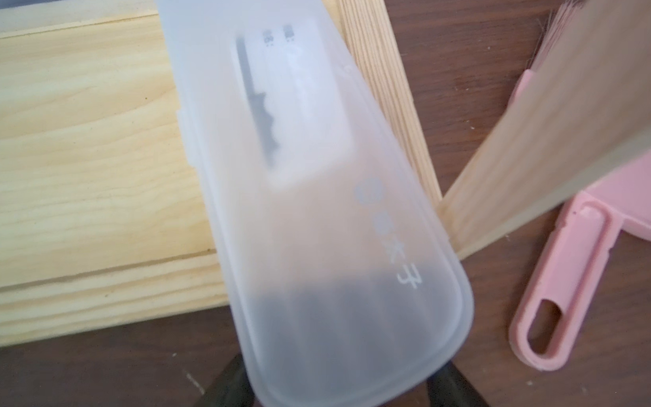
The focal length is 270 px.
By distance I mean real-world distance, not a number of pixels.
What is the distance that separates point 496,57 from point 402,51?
6.0 centimetres

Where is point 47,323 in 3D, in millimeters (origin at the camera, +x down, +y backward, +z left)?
(44, -113, 110)

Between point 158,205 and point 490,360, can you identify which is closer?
point 490,360

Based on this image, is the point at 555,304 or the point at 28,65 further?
the point at 28,65

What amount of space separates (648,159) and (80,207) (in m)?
0.281

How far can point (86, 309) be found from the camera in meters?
0.113

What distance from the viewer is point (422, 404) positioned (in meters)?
0.106

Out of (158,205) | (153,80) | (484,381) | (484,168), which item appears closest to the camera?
(484,168)

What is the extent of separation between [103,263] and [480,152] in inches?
5.94

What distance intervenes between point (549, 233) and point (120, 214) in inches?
8.07

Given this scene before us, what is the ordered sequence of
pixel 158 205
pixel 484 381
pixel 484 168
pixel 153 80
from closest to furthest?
1. pixel 484 168
2. pixel 484 381
3. pixel 158 205
4. pixel 153 80

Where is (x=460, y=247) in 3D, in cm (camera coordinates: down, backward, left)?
(1.4, -8.7, -4.6)

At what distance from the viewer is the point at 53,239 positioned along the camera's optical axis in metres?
0.127

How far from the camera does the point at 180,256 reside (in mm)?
118

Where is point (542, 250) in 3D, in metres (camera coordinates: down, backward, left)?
(0.021, -0.122, -0.106)

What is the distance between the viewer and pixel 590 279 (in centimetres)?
11.0

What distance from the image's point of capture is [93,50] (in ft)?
0.540

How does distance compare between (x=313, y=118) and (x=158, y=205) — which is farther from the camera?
(x=158, y=205)

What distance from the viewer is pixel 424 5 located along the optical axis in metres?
0.181

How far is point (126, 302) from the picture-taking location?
4.41 inches

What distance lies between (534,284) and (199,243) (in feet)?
0.490

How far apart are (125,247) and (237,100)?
0.253 feet

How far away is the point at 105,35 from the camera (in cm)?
16.8
